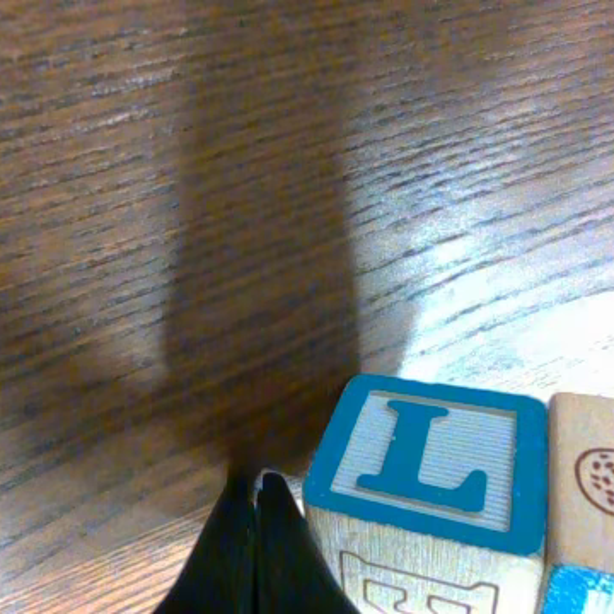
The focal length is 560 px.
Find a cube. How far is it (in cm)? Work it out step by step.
Position in the image: (425, 486)
Endpoints: (304, 490), (544, 501)
Span in the image = sqrt((544 - 304)^2 + (501 - 490)^2) = 240 px
Physical span ≈ 3.2 cm
Depth = focal length * physical span / span in the image = 560 * 3.2 / 240 = 7.5 cm
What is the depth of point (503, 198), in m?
0.095
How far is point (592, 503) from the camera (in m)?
0.071
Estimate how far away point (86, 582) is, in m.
0.091
